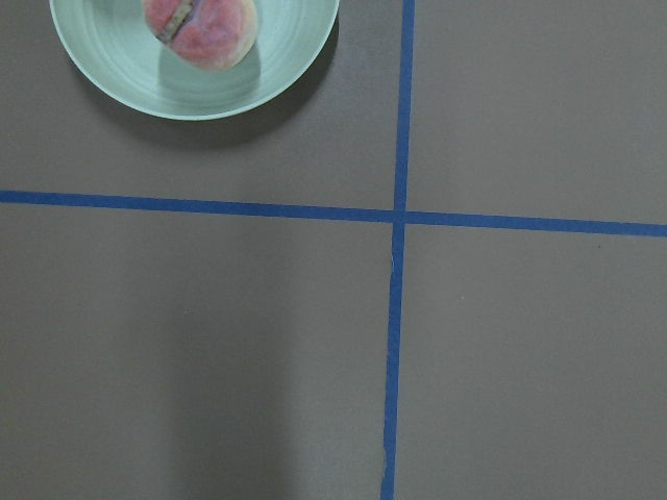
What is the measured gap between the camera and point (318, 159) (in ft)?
1.33

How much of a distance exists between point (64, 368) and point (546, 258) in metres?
0.41

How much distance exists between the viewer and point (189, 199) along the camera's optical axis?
399 millimetres

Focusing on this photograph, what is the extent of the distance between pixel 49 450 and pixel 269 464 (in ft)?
0.57

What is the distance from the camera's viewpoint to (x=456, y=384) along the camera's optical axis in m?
0.39

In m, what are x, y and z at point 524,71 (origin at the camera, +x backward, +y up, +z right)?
(-0.416, 0.153, 0.165)

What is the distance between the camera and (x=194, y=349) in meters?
0.39

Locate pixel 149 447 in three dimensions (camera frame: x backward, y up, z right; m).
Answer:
(-0.383, -0.159, -0.147)

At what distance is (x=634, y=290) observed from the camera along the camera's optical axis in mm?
404

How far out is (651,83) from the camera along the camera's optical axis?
0.42 m

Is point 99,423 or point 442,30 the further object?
point 442,30

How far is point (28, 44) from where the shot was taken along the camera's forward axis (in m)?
0.41

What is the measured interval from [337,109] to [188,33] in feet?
0.43

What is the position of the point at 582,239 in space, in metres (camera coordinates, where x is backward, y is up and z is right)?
(-0.406, 0.008, 0.210)

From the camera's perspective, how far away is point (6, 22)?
1.335 ft

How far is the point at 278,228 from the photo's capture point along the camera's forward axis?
0.40 metres

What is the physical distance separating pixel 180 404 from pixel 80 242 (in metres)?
0.16

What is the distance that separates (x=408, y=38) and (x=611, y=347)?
0.31 meters

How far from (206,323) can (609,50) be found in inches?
16.45
